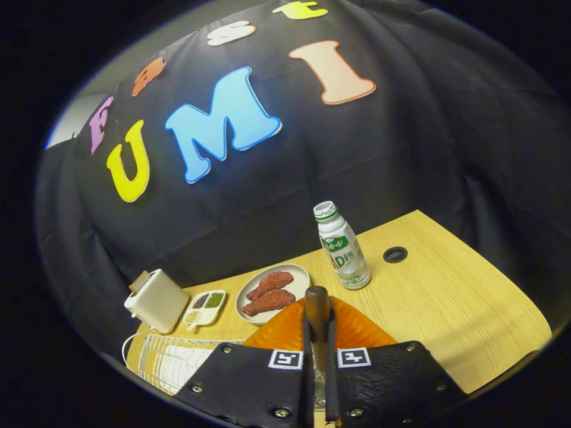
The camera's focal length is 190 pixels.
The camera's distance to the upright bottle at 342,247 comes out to 30.0 centimetres.
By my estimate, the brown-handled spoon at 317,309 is 9.6 centimetres from the camera.
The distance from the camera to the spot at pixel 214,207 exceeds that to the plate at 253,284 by 7.9 centimetres.
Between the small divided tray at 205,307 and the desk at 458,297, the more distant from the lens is the small divided tray.
